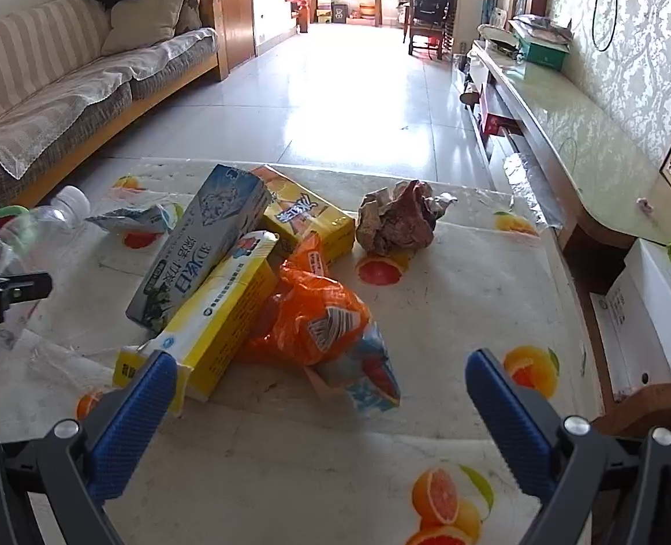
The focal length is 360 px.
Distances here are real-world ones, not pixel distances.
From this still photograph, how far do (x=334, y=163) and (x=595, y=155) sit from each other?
89.5 centimetres

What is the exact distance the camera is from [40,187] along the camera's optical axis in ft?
2.855

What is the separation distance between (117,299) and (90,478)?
261 mm

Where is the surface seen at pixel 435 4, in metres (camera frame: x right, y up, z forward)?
(0.840, 2.139, 2.185)

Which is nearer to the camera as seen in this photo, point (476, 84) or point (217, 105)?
point (476, 84)

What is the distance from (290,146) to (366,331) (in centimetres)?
128.2

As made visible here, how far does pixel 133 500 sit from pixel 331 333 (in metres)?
0.173

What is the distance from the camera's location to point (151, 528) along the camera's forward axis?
15.5 cm

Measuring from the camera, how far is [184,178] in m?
0.406

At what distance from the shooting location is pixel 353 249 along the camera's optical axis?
0.326 m

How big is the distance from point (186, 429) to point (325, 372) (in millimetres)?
104

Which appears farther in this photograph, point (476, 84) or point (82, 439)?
point (476, 84)

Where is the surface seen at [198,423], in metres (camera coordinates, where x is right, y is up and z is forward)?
(-0.090, -0.102, 0.210)

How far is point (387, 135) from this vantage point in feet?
4.741

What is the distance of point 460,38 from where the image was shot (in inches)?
92.36

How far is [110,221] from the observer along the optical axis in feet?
1.013

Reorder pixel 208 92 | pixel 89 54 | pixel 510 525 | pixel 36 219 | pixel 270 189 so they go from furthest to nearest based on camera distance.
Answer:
pixel 208 92, pixel 89 54, pixel 270 189, pixel 36 219, pixel 510 525

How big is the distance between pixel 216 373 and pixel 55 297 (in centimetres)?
21.2

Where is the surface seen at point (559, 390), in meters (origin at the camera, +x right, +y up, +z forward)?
(0.173, -0.093, 0.224)

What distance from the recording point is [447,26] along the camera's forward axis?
7.630 feet

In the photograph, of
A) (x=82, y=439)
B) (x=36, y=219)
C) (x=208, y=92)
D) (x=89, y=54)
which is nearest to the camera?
(x=82, y=439)

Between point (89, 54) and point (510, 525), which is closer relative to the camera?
point (510, 525)

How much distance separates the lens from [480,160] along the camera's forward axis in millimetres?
1334
